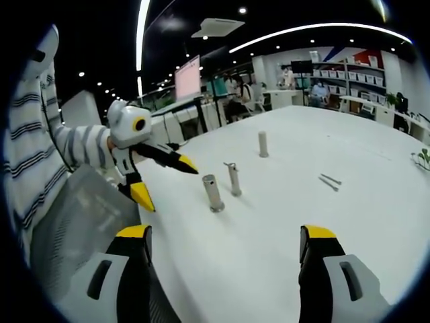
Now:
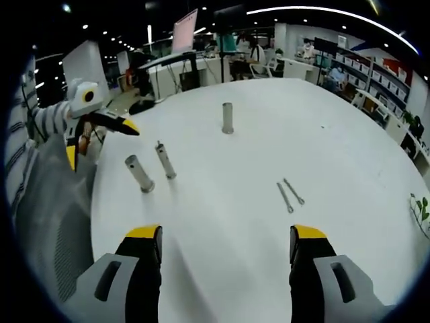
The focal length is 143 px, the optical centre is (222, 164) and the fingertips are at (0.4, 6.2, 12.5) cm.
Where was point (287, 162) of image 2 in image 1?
[317, 163]
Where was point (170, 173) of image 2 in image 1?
[237, 190]
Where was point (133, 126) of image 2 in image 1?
[189, 163]
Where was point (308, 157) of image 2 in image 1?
[329, 157]
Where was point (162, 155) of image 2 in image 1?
[234, 173]
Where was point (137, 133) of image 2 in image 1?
[194, 171]
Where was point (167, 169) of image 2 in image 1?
[235, 187]
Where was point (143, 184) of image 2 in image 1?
[215, 204]
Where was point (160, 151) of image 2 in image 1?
[233, 169]
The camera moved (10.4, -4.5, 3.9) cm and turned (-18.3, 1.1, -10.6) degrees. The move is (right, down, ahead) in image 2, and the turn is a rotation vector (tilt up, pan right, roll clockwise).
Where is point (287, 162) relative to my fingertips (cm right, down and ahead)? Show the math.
Same point in image 1: (317, 163)
Lens distortion: too large to triangulate
Depth ~ 23.8 cm
Right of the camera ~ 11.9 cm
Down from the camera ~ -0.4 cm
Offset = (right, down, depth) - fingertips = (11.9, -0.4, 23.8) - (0.4, 6.2, 12.5) = (11.5, -6.6, 11.3) cm
Between the fingers? no
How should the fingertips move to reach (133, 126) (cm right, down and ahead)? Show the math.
Same point in image 1: (189, 163)
Lens distortion: too large to triangulate
Depth ~ 25.2 cm
Right of the camera ~ -18.7 cm
Down from the camera ~ -8.0 cm
Offset = (right, down, depth) - fingertips = (-18.7, -8.0, 25.2) - (0.4, 6.2, 12.5) = (-19.1, -14.2, 12.7) cm
Between the fingers? no
